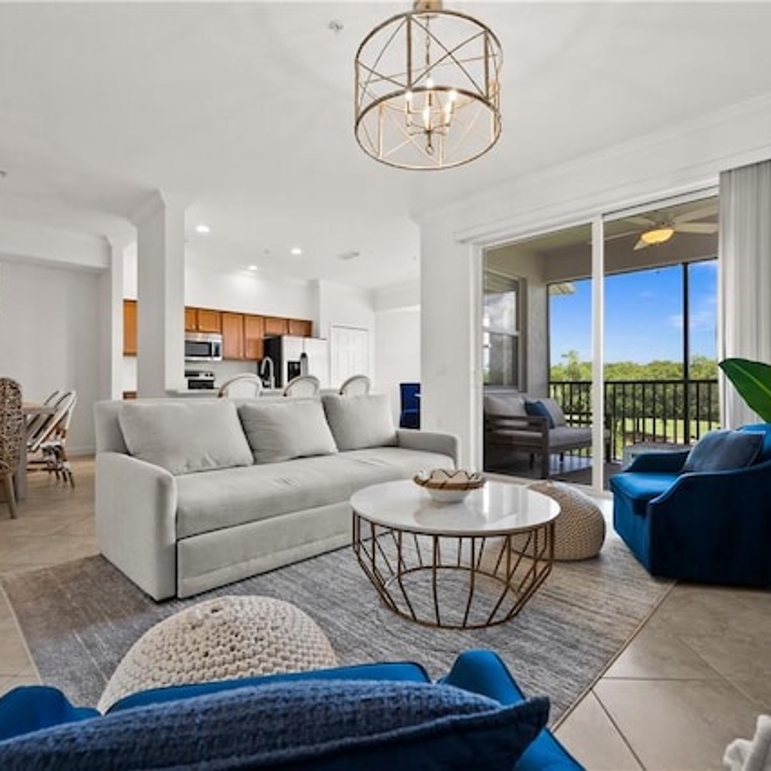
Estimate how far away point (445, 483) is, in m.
2.058
